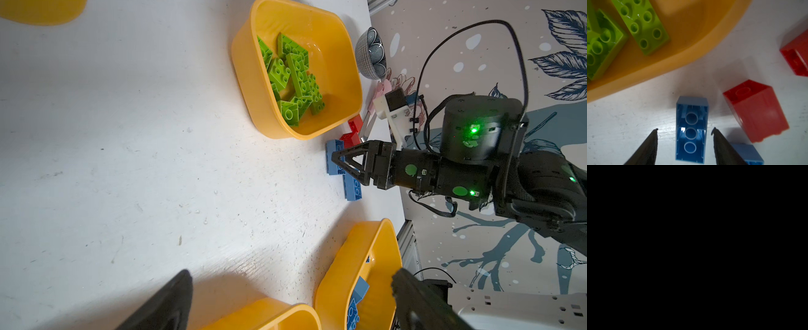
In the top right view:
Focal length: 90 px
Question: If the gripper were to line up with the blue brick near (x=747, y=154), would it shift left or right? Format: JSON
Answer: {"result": "right"}

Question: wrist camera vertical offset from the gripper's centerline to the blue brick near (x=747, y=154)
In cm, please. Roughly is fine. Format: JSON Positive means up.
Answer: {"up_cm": -2}

